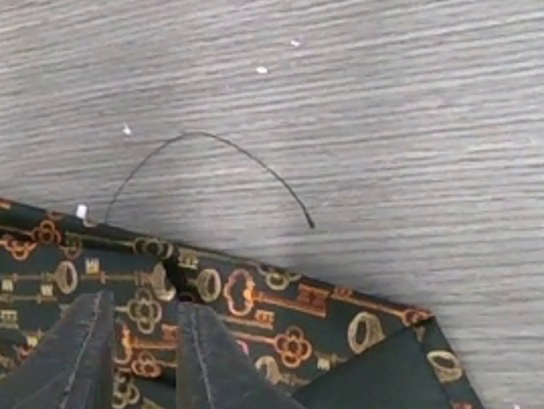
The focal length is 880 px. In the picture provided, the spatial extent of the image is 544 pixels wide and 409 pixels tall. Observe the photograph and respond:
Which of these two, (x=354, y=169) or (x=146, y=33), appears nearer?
(x=354, y=169)

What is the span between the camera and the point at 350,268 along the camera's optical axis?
0.240m

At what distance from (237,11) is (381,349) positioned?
0.102 metres

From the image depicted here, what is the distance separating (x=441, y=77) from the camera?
0.234 meters

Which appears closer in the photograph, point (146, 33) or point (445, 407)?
point (445, 407)

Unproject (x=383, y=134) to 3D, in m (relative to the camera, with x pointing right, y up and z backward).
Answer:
(0.028, 0.018, -0.238)

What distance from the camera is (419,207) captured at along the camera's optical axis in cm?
23.5

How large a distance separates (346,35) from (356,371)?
0.090 metres

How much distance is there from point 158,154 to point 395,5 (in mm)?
78

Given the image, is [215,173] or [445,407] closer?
[445,407]

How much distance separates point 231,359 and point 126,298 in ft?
0.451

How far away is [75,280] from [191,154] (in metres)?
0.050

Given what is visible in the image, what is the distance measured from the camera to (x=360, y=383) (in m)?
0.232

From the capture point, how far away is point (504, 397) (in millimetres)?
227

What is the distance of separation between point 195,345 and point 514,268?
0.423 feet

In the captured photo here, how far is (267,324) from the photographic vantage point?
0.242m

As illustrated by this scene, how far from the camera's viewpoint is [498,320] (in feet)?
0.748

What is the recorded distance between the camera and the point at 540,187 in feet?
0.741

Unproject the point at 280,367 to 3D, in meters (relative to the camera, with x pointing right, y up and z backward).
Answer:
(0.001, -0.044, -0.240)

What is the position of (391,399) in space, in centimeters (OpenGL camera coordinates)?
(3.0, -5.0, -23.0)

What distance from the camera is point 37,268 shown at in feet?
0.837
